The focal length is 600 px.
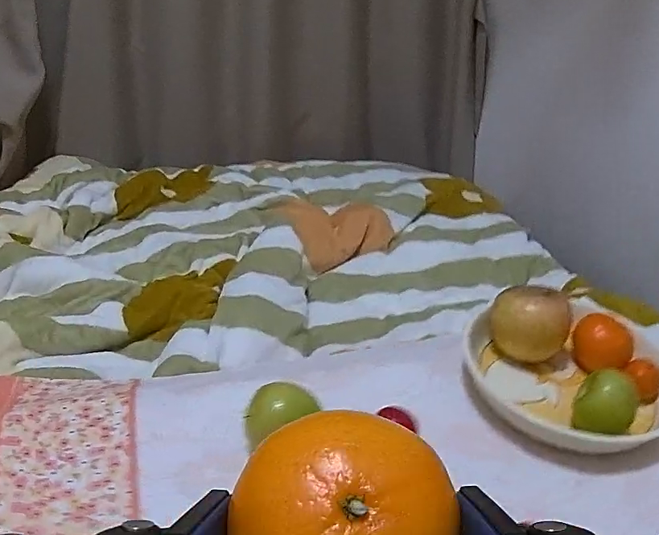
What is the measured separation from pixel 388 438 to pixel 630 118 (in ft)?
3.684

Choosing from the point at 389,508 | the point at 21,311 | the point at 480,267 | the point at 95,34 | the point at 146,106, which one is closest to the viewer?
the point at 389,508

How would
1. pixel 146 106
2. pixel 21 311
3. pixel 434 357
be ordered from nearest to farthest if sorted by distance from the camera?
pixel 434 357
pixel 21 311
pixel 146 106

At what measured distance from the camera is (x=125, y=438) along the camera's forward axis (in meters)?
0.406

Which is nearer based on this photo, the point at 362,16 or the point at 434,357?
the point at 434,357

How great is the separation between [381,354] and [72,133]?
1.171m

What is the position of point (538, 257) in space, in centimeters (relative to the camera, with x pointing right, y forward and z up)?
(38.0, 106.2, 2.5)

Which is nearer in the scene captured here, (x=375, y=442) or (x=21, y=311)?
(x=375, y=442)

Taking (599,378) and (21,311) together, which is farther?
(21,311)

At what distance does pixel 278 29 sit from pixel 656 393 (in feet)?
4.150

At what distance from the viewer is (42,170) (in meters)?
1.293

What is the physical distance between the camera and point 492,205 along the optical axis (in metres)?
1.348

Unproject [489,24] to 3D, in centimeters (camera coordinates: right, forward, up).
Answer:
(40.0, 143.5, 63.9)

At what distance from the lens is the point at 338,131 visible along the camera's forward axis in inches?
63.54

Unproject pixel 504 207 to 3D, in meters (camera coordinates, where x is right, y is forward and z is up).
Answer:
(0.441, 1.498, 0.162)

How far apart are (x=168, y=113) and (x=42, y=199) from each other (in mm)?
423

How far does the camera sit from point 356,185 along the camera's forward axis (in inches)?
53.11

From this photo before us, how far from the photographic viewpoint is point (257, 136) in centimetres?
154.0

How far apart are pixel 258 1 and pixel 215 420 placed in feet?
3.945

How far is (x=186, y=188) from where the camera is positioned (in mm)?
1316

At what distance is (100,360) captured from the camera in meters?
0.769

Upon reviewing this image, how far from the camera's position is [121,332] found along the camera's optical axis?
0.814 m

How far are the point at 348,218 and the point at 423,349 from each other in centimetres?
60.4
